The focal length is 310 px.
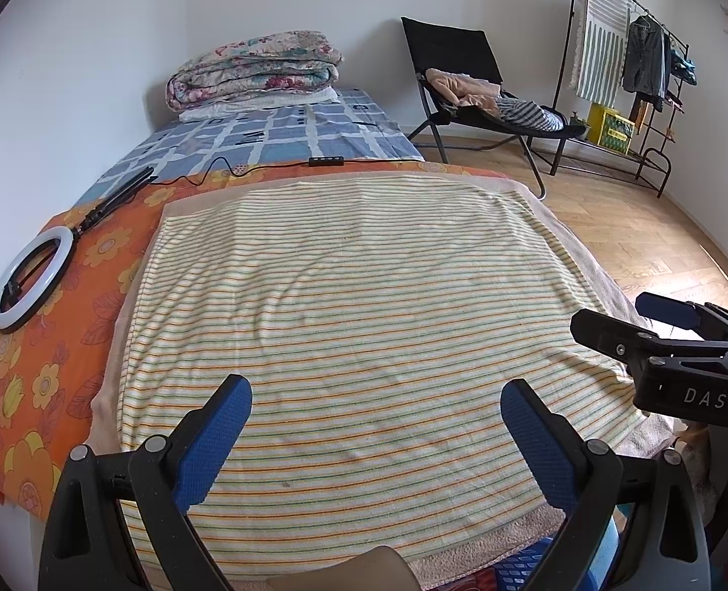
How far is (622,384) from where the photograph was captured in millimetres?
235

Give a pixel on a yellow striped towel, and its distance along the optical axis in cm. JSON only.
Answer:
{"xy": [362, 302], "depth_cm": 30.5}

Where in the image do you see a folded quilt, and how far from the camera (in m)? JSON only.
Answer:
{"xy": [255, 69], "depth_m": 0.941}

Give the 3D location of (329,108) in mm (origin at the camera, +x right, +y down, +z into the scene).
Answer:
(-137, -723, 1048)

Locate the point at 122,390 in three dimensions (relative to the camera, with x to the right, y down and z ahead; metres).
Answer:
(-0.219, 0.087, 0.209)

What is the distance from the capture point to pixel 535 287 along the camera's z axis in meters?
0.340

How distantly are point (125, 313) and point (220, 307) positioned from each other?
13.0 cm

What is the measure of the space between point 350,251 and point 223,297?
15.1 centimetres

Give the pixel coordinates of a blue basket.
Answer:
(524, 568)

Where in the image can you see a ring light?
[31, 281]

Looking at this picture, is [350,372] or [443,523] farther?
[350,372]

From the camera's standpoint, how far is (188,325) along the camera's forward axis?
272 millimetres

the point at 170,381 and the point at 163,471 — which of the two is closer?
the point at 163,471

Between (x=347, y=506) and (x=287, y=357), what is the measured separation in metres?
0.134

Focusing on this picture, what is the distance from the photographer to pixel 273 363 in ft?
0.833

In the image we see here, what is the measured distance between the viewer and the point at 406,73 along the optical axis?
1.429 metres

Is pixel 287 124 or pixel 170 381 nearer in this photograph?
pixel 170 381

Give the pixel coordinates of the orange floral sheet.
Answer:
(29, 378)

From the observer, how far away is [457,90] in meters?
1.094

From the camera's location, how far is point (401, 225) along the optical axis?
0.399 meters

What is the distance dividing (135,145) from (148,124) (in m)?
0.151

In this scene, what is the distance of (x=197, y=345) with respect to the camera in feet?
0.844
